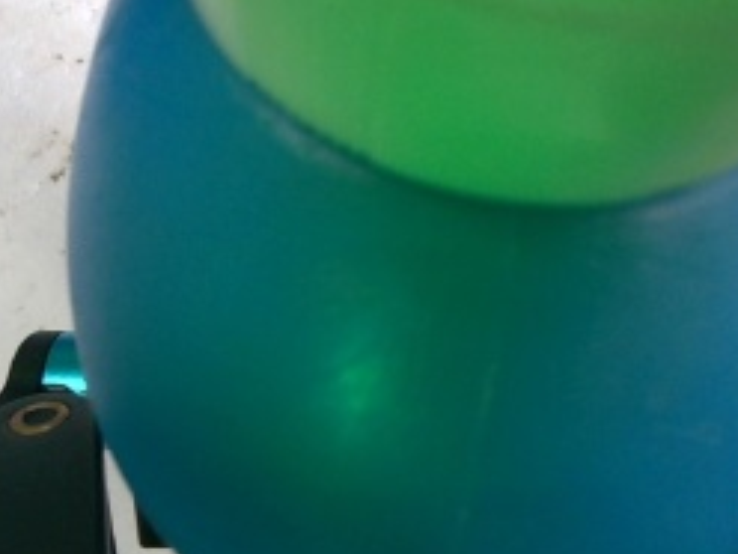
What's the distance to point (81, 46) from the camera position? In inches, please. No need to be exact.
About 9 inches
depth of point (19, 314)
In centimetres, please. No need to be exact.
About 20 centimetres
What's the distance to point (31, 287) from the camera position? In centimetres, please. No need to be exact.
About 20 centimetres
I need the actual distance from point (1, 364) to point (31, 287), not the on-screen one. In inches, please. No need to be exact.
About 1 inch
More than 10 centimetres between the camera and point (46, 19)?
Yep
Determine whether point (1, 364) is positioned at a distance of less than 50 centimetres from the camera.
Yep
